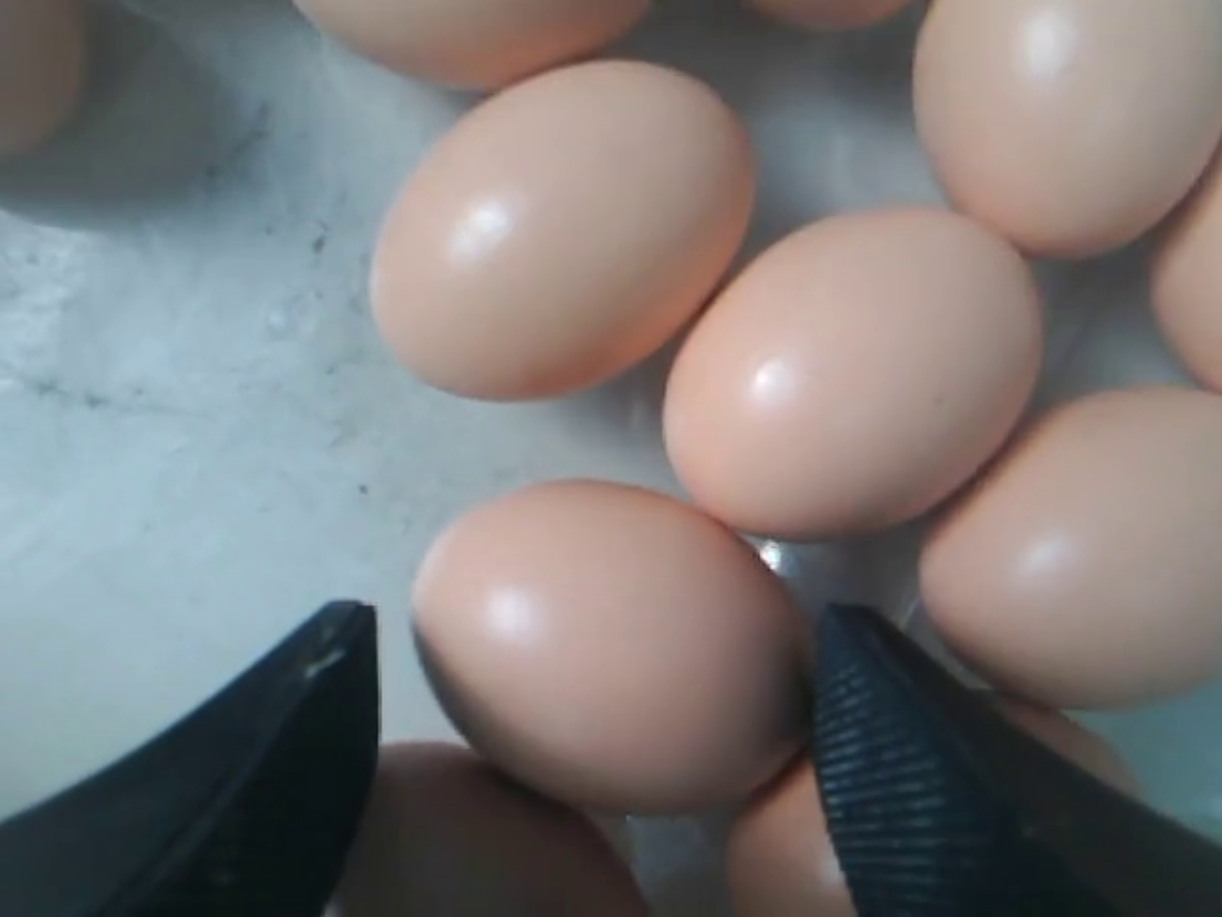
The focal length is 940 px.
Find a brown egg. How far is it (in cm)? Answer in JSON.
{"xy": [613, 648], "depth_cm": 11.1}
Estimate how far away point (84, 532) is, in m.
0.154
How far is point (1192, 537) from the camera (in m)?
0.119
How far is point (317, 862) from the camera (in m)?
0.097
